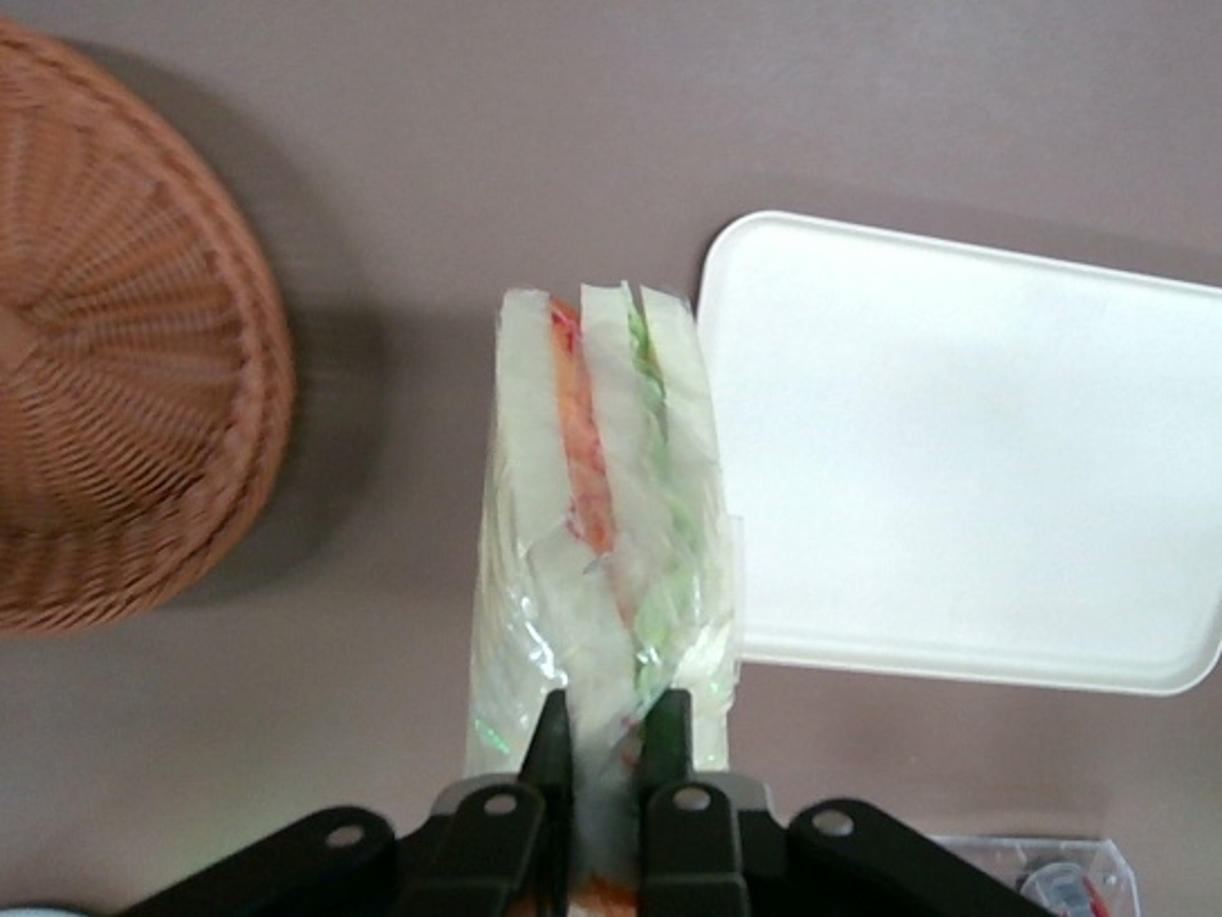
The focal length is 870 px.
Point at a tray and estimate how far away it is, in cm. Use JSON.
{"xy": [1007, 456], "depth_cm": 52.1}
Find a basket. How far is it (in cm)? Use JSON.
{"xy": [122, 344], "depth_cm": 43.6}
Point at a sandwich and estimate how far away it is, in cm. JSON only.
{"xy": [597, 525], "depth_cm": 15.7}
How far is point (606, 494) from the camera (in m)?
0.16
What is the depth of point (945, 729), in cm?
58.3
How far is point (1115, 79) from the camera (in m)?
0.46
